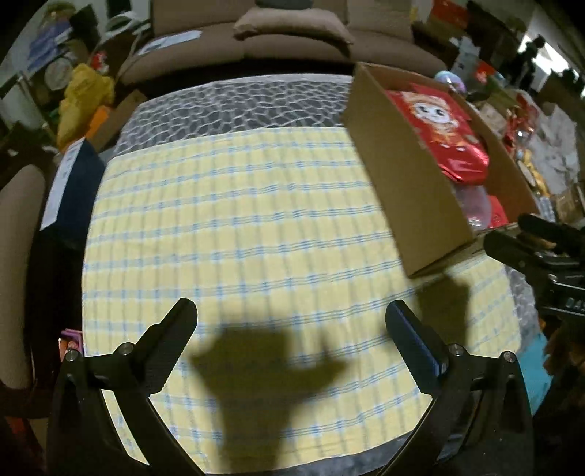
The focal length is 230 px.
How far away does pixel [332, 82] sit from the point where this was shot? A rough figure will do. 50 centimetres.
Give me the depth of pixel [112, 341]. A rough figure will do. 21 centimetres.
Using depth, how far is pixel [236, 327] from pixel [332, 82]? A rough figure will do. 61 centimetres.
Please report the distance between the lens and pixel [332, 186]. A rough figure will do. 34 centimetres.
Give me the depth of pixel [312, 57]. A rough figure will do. 79 centimetres.
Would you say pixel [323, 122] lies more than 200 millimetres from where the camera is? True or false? True.
